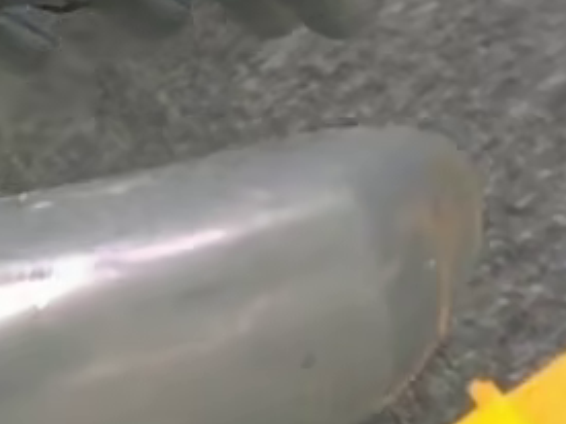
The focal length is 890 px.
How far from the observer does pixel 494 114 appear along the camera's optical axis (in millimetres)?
558

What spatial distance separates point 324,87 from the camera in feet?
1.949

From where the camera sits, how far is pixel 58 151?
2.157ft

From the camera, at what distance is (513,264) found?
549mm

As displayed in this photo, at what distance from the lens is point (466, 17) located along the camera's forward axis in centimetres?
56.8

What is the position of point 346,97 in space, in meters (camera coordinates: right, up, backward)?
(0.040, 0.075, -0.589)

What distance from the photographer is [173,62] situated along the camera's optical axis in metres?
0.632

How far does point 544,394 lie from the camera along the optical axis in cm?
53.8

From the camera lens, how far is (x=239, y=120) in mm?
612

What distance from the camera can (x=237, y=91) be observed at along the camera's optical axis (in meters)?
0.613
